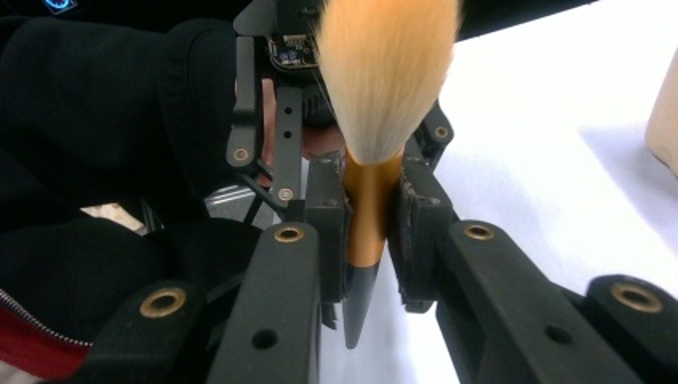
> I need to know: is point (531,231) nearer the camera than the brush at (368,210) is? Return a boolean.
false
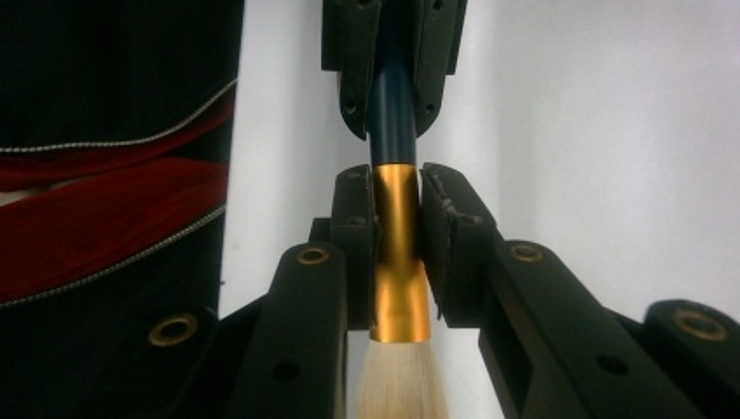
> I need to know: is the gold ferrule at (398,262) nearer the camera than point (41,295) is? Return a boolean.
true
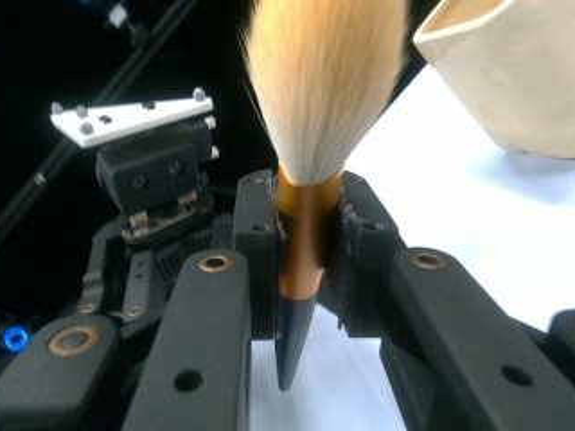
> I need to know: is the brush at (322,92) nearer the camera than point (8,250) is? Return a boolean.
true
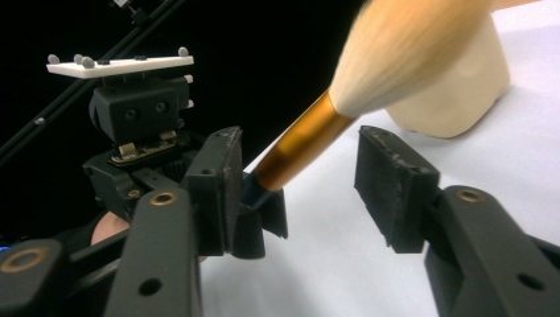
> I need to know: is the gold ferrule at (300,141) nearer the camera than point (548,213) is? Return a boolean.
true
